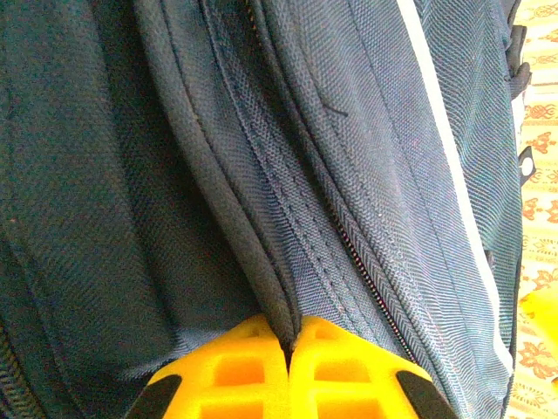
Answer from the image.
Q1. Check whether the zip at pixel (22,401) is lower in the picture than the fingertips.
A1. Yes.

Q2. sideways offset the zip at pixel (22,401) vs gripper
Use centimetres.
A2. Around 5.9 cm to the left.

